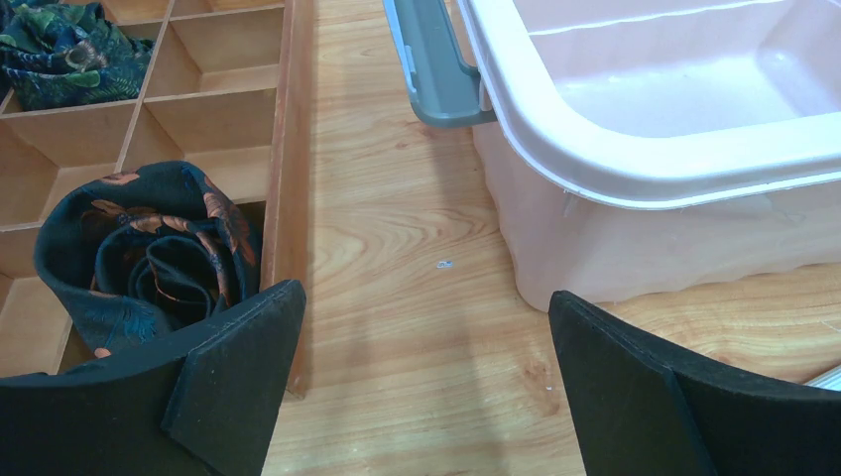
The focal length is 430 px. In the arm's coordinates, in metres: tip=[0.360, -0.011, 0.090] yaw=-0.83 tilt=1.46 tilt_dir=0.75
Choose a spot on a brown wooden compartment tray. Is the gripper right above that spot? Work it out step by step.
Brown wooden compartment tray: at (217, 114)
Spot straight below the gripper: (438, 365)
Offset right in the picture ≈ -0.137 m
Offset up in the picture ≈ 0.143 m
Picture right, in the arm's axes = (cos(yaw), sin(yaw)) = (cos(-0.83), sin(-0.83)) = (0.675, -0.738)
Picture up, in the arm's axes = (-sin(yaw), cos(yaw)) = (0.738, 0.675)
Move = offset right × picture right + offset up × picture up = -0.137 × (0.675, -0.738) + 0.143 × (0.738, 0.675) = (0.013, 0.198) m
Target = tip + move = (0.360, -0.011) + (0.013, 0.198) = (0.373, 0.187) m
Length of the move = √(0.013² + 0.198²) = 0.198 m
Lined up (within 0.02 m)? 0.198 ≥ 0.02, so no
